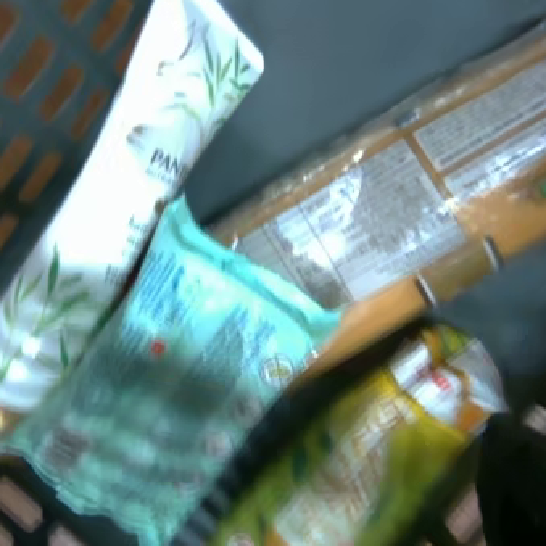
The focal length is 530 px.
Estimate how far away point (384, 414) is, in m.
0.197
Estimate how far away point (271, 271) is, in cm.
20.9
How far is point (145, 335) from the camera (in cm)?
19.4
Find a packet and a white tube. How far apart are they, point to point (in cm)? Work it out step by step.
Packet: at (213, 334), depth: about 19.5 cm
White tube: at (195, 65), depth: about 20.2 cm
Difference in the image plane: about 10.3 cm
Depth difference = 20.2 - 19.5 = 0.7 cm
Straight-line distance = sqrt(difference in the image plane^2 + depth difference^2) = sqrt(10.3^2 + 0.7^2) = 10.3 cm
